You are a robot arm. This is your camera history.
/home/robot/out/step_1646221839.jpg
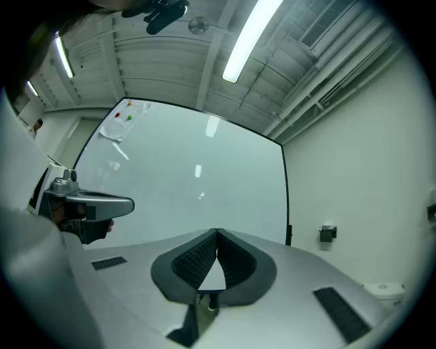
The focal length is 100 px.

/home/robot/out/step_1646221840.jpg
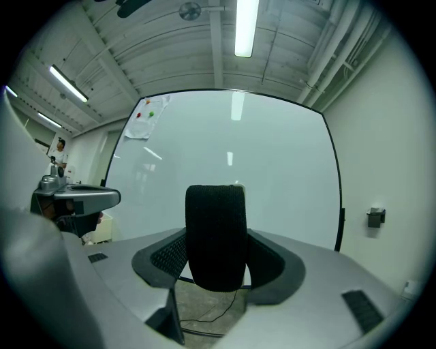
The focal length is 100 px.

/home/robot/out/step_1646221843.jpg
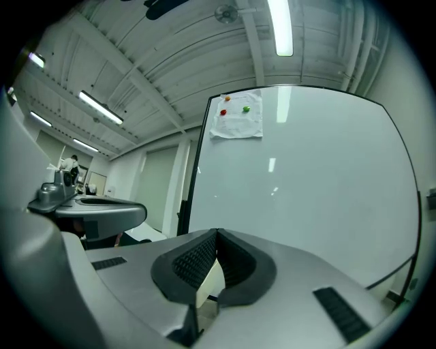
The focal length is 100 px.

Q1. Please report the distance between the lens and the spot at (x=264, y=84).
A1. 1.070 m

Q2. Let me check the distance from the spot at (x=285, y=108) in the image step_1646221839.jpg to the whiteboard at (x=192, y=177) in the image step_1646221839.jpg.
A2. 1.600 m

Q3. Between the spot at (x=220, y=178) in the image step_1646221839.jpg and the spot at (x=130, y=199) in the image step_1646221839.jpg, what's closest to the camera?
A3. the spot at (x=130, y=199) in the image step_1646221839.jpg

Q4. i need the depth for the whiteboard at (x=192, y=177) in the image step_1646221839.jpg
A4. 0.416 m

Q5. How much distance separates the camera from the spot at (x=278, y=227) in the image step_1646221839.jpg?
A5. 0.459 m

